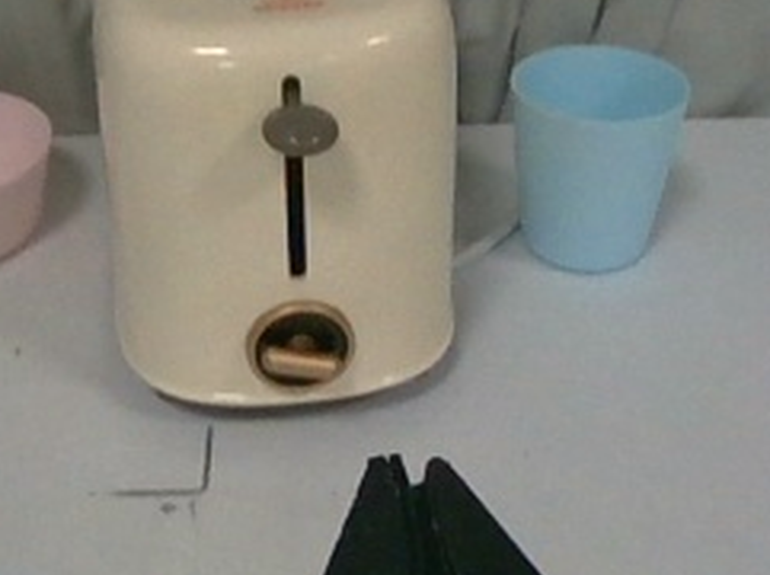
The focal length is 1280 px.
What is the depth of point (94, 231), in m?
0.608
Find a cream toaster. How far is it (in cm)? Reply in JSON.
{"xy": [276, 110], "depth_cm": 40.8}
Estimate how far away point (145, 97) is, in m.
0.431
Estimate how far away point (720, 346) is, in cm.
52.3
